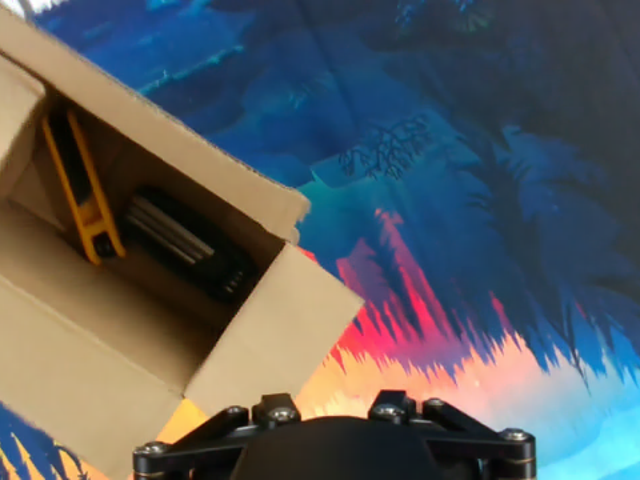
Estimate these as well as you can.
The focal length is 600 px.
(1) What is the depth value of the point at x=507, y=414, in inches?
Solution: about 19.1in
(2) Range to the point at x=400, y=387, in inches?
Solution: about 19.1in
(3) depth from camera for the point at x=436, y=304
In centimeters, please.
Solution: about 48.4cm
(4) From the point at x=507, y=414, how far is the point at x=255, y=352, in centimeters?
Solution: about 25.4cm
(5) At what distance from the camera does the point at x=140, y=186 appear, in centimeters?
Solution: about 47.2cm
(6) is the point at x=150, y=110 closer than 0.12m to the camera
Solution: no
